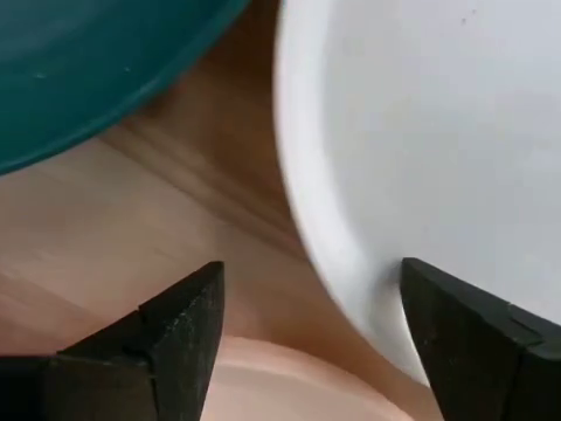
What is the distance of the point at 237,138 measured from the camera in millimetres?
103

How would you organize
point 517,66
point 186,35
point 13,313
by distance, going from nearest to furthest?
point 186,35 < point 517,66 < point 13,313

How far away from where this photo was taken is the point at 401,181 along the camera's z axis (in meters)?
0.108

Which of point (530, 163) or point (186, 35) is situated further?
point (530, 163)

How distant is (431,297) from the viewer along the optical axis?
0.086 meters

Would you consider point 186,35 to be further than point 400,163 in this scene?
No

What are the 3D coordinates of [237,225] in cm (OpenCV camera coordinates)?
(-1.3, 0.4, 11.2)

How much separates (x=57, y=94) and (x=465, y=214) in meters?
0.113

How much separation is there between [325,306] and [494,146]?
0.228 feet

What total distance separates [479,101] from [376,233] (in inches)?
1.78

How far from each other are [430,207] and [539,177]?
1.30 inches

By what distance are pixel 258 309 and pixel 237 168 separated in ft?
0.154

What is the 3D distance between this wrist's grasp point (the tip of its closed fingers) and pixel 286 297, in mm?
17

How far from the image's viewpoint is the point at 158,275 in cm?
11.7

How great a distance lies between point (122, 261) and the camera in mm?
115

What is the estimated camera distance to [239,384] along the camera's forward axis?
0.121 metres

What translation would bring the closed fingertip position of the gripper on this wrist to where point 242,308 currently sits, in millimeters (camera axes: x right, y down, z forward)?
(-22, 13, 13)

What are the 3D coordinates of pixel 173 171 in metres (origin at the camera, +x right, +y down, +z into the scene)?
(-0.030, -0.011, 0.106)

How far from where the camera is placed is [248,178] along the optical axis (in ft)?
0.352

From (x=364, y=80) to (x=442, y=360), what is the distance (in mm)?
69

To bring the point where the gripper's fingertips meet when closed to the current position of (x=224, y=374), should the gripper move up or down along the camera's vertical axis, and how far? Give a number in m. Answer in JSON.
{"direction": "down", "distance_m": 0.032}

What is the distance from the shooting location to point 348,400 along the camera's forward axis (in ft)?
0.398

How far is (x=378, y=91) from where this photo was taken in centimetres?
9.8

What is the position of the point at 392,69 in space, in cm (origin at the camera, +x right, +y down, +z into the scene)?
(2.9, -3.6, 9.7)

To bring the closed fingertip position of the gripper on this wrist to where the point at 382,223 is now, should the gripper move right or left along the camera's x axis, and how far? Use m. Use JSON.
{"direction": "right", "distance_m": 0.020}

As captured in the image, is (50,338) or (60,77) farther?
(50,338)

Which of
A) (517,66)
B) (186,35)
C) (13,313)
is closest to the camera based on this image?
(186,35)
